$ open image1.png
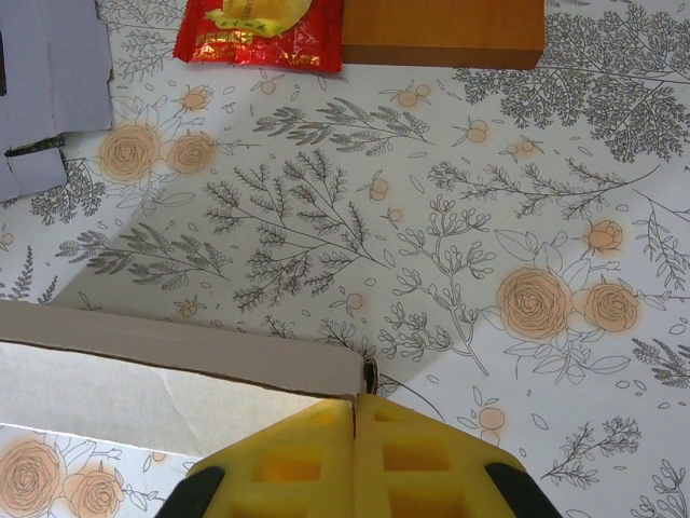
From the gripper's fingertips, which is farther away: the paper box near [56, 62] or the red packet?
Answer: paper box
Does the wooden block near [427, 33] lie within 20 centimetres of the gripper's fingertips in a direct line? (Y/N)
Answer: N.
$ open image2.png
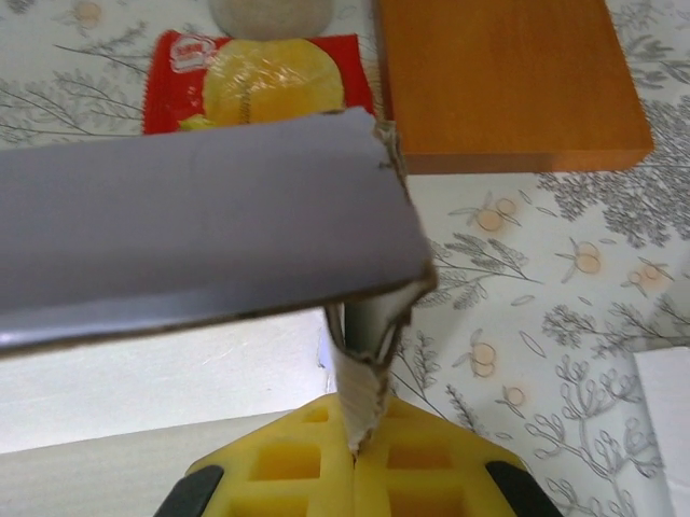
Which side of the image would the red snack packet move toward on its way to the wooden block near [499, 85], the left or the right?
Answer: right
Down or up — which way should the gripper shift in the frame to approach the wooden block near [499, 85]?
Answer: up
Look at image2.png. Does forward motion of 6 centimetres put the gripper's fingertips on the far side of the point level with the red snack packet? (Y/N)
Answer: N.
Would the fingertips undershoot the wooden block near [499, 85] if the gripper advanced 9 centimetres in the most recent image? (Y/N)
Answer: Y.
